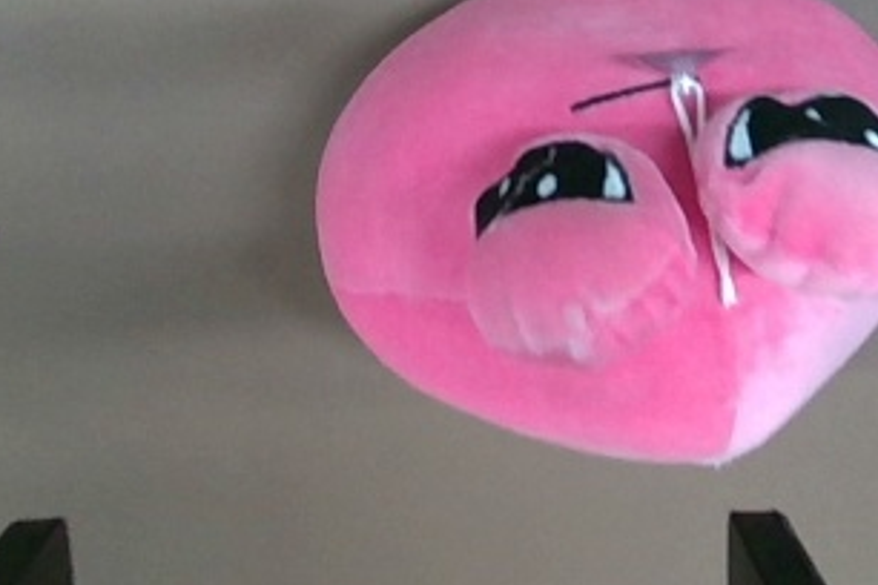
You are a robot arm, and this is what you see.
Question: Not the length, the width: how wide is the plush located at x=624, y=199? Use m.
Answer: Close to 0.167 metres.

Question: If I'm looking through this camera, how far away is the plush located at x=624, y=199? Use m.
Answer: 0.233 metres from the camera.

